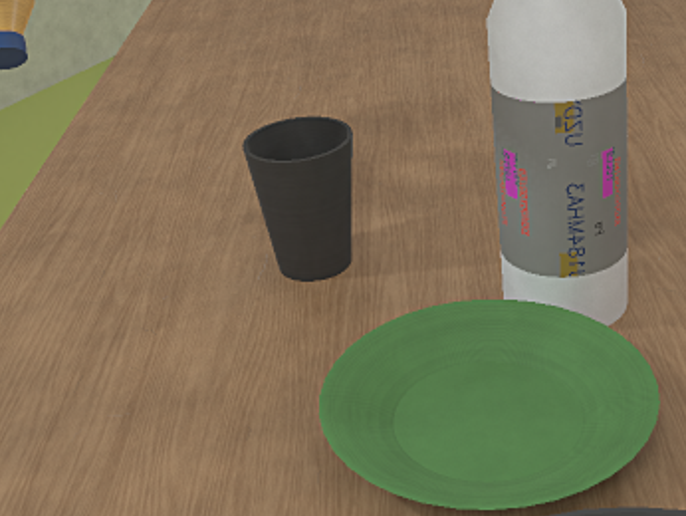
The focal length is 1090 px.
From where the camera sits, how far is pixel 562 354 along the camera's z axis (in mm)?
624

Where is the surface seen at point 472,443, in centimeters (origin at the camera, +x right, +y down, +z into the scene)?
(6.8, 9.6, 57.6)

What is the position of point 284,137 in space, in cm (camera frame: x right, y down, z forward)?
(-4.0, -8.3, 75.2)

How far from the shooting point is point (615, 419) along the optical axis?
567 mm

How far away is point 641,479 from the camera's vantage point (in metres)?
0.545

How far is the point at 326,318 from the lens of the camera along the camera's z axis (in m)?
0.703

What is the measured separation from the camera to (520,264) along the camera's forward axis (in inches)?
25.52

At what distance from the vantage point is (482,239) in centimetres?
76.7

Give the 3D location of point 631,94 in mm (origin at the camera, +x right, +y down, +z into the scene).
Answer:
(256, -145, 959)

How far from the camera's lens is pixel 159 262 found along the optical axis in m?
0.792

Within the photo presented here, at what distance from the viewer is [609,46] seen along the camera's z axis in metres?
0.574

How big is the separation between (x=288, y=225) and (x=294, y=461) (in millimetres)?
185

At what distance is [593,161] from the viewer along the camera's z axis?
60.2 centimetres
